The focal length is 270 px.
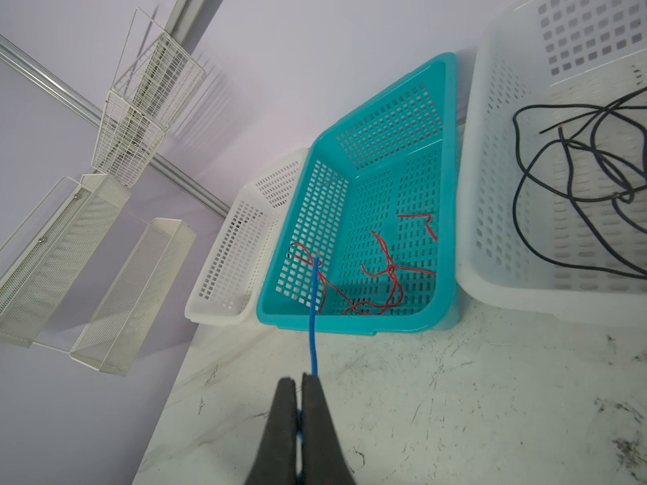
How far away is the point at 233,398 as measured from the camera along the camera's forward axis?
481mm

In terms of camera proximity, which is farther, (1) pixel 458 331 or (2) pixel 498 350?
(1) pixel 458 331

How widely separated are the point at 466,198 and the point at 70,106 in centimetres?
87.1

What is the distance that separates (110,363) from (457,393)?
57.2 centimetres

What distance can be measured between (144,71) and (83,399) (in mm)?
658

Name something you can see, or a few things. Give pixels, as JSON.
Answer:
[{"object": "thin blue wire", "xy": [313, 314]}]

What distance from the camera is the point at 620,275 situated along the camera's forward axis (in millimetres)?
241

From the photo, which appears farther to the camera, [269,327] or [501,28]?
[269,327]

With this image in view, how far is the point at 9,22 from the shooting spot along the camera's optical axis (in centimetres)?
48.1

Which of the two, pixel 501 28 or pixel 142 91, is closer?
pixel 501 28

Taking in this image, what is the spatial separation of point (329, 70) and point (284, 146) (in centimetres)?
19.8

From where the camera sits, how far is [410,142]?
46.4 centimetres

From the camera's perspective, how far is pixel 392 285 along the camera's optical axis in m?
0.375

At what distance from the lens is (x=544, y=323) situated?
26.5 cm

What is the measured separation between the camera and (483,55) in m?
0.326

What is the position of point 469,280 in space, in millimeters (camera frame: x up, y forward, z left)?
(-26, 214, -105)

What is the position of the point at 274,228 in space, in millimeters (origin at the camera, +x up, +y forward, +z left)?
(36, 687, 129)

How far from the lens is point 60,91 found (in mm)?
579
